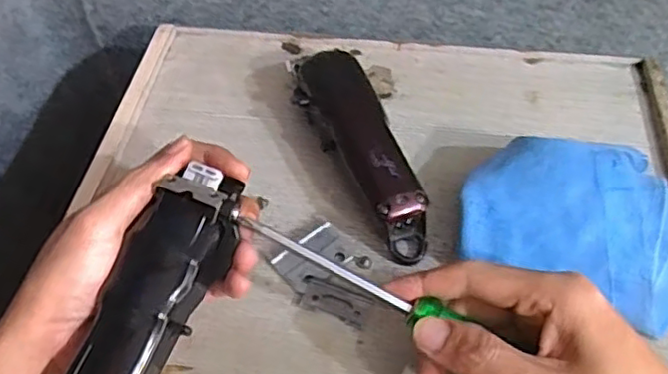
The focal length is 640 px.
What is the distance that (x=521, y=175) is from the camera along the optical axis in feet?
1.246

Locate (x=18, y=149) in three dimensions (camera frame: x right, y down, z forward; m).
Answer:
(-0.292, -0.035, 0.595)

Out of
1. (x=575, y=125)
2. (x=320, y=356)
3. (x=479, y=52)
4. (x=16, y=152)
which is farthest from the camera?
(x=16, y=152)

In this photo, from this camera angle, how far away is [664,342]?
1.171 feet

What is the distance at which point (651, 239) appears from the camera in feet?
1.165

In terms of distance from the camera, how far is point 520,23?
1.772 feet

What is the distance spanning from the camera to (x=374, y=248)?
0.405m

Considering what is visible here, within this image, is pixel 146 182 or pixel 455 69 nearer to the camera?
pixel 146 182

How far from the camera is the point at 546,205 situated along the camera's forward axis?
36.8 cm

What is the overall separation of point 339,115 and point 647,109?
229mm

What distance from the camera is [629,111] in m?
0.473

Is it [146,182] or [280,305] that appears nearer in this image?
[146,182]

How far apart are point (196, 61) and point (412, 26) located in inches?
7.34

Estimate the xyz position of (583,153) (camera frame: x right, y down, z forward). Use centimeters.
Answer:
(14.5, -2.0, 37.4)

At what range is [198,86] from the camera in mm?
497

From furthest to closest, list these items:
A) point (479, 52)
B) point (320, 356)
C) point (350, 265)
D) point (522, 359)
point (479, 52) > point (350, 265) > point (320, 356) > point (522, 359)

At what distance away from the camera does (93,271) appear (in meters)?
0.317

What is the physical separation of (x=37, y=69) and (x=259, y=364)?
41.1 centimetres

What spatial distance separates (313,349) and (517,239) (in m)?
0.133

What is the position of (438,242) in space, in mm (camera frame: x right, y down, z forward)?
(66, 35, 403)

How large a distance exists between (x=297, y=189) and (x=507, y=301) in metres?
0.178

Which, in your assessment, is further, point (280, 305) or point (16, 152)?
point (16, 152)

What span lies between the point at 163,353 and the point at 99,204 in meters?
0.081
